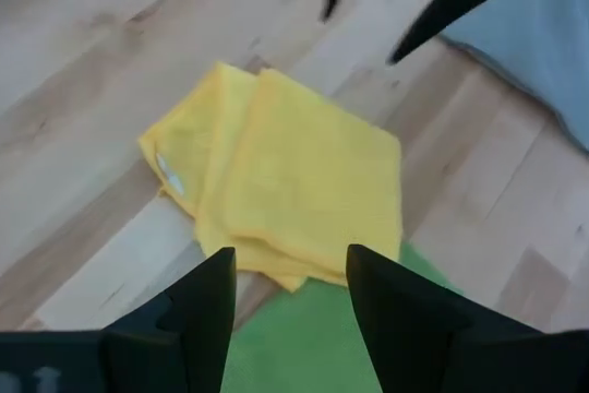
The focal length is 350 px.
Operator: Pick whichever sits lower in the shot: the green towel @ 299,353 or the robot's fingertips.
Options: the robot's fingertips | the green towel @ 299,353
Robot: the green towel @ 299,353
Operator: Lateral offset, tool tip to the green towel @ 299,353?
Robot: 0.8 inches right
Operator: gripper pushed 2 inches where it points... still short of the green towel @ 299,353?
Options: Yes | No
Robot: Yes
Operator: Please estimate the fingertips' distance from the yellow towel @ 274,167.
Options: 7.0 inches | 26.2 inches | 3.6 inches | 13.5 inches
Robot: 7.0 inches
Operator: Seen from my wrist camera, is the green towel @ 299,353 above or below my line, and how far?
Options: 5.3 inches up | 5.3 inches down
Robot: 5.3 inches down
